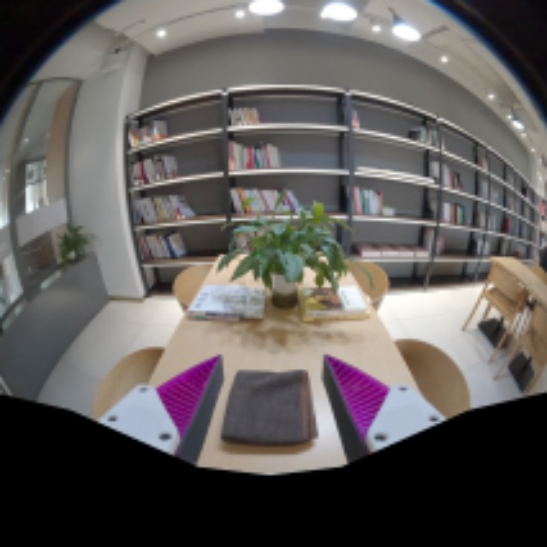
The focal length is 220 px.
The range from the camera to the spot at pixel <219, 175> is one hundred eighty centimetres.
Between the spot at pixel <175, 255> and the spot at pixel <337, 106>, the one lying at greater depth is the spot at pixel <175, 255>.
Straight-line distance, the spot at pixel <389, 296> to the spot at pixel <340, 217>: one hundred centimetres.
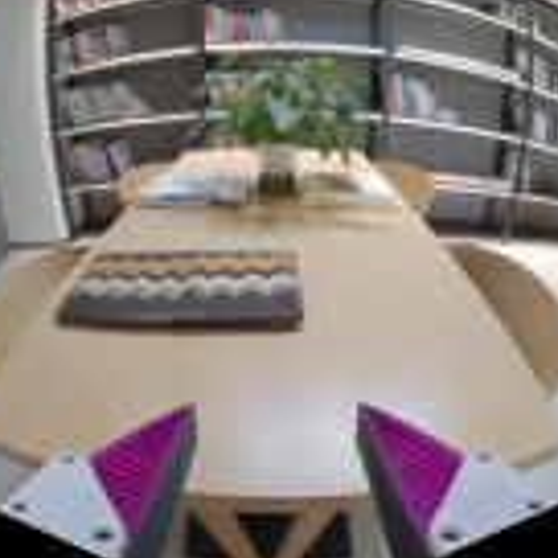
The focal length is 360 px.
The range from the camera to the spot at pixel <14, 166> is one hundred ninety-two centimetres.
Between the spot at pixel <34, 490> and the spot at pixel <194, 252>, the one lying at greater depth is the spot at pixel <194, 252>.
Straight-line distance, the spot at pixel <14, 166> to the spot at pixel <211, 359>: two hundred fifty-one centimetres.
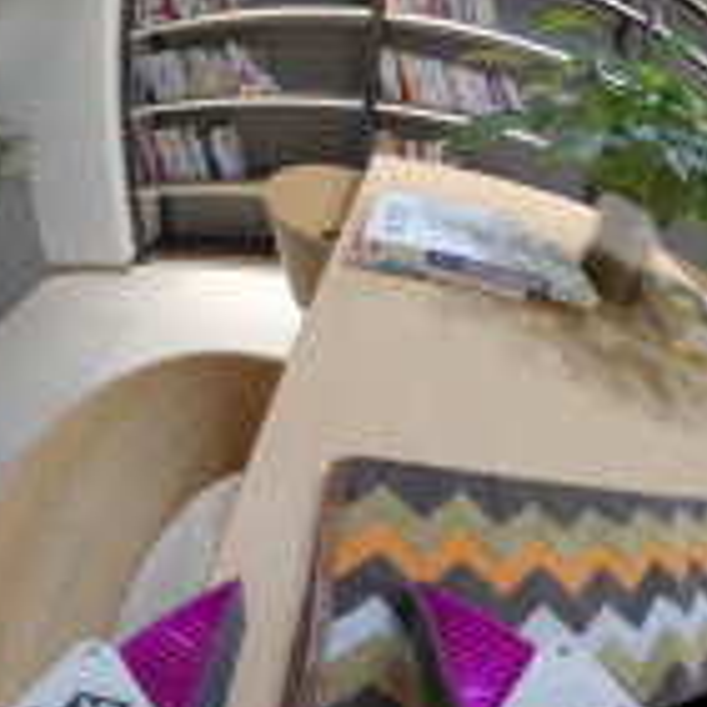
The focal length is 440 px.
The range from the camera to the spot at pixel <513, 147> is one hundred seventy-one centimetres.
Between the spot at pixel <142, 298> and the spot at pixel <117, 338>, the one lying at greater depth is the spot at pixel <142, 298>.
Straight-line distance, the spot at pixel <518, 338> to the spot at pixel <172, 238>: two hundred twenty-three centimetres.
